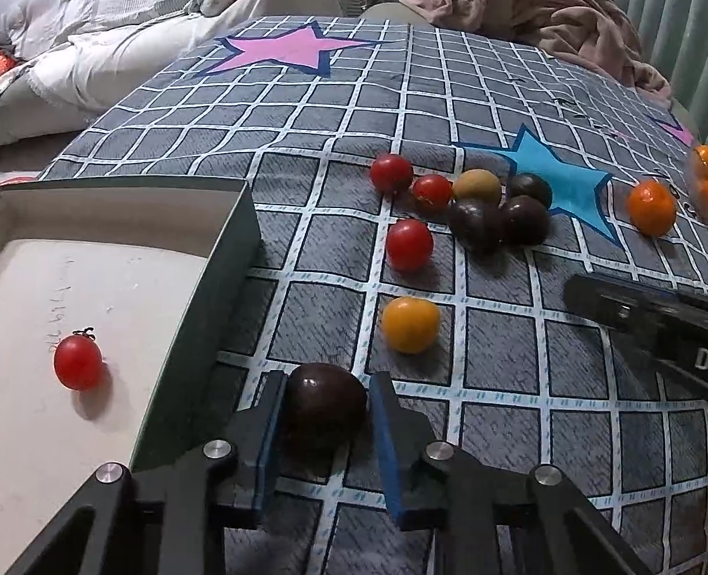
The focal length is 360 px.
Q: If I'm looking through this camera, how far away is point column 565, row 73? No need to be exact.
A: ~37 centimetres
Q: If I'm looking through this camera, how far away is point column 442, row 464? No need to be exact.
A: ~7 centimetres
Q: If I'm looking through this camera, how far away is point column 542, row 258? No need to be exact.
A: ~17 centimetres
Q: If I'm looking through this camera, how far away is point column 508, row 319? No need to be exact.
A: ~15 centimetres
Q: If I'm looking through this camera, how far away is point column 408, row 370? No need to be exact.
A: ~13 centimetres
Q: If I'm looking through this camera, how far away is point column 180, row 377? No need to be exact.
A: ~10 centimetres
